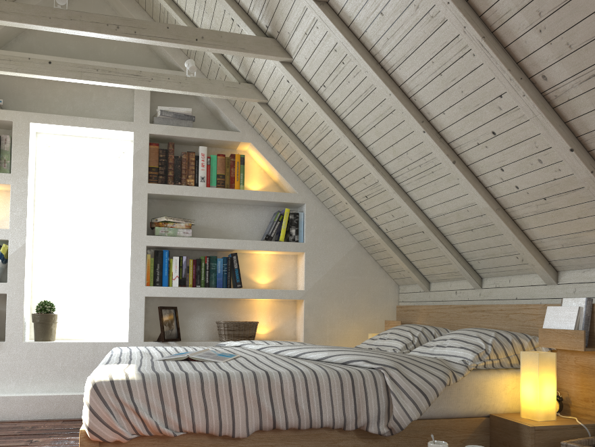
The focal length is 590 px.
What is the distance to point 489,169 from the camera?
240cm

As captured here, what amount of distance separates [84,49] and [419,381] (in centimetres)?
319

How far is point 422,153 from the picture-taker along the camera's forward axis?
270 centimetres

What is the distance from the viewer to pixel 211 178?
3996mm

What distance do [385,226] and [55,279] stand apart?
86.5 inches

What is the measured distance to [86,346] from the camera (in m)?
3.61

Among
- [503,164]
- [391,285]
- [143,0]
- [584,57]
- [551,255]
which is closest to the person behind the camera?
[584,57]

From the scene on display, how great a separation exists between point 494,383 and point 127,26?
2210 mm

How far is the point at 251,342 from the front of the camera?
3148 millimetres

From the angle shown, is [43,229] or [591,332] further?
[43,229]

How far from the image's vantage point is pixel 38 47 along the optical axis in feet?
13.1

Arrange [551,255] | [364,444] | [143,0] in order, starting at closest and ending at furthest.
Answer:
[364,444] → [551,255] → [143,0]

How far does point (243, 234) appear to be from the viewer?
415 cm

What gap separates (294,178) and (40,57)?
1.72 metres

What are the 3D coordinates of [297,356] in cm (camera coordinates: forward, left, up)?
(258, 0, -58)

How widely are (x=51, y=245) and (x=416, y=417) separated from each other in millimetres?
2837

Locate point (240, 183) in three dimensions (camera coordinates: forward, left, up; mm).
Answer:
(4017, 381, 260)

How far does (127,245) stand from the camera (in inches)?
155

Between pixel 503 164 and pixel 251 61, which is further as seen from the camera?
pixel 251 61

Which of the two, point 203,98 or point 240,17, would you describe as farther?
point 203,98

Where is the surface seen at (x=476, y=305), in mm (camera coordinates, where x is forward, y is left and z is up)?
(2966, -907, -413)

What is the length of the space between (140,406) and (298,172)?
2385 mm

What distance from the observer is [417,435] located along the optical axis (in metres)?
2.17
